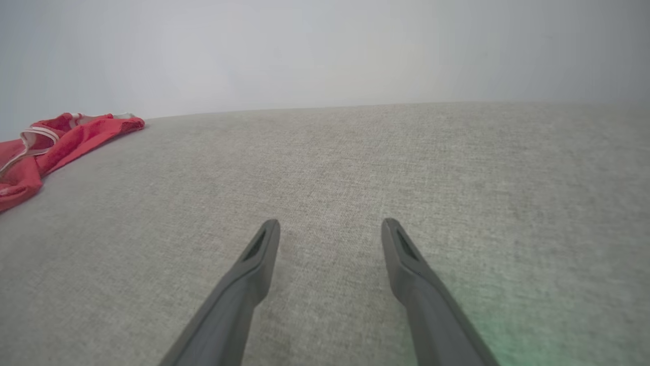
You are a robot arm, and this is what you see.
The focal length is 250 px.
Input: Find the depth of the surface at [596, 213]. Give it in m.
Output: 0.11 m.
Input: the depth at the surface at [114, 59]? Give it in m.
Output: 0.55 m.
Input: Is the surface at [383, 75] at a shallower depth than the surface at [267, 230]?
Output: Nope.
